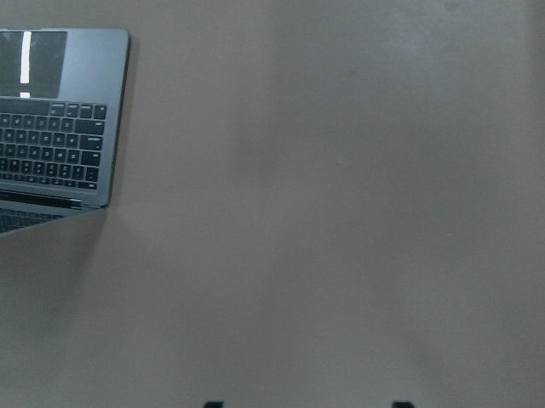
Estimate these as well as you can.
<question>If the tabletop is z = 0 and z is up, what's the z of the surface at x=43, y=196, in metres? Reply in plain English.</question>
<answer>Its height is 0.029 meters.</answer>
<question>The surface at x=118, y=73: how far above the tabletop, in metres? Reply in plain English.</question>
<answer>It's 0.020 meters up.</answer>
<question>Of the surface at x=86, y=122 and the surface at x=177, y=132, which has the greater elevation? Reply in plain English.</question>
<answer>It's the surface at x=86, y=122.</answer>
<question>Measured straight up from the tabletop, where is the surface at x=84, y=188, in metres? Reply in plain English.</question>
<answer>Its height is 0.028 meters.</answer>
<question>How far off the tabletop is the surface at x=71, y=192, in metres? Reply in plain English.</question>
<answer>Its height is 0.028 meters.</answer>
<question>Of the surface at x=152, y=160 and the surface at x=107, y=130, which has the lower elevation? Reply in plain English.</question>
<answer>It's the surface at x=152, y=160.</answer>
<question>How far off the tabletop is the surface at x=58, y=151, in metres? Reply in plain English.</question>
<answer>It's 0.027 meters up.</answer>
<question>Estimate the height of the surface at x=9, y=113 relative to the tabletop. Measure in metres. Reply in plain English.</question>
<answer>It's 0.026 meters up.</answer>
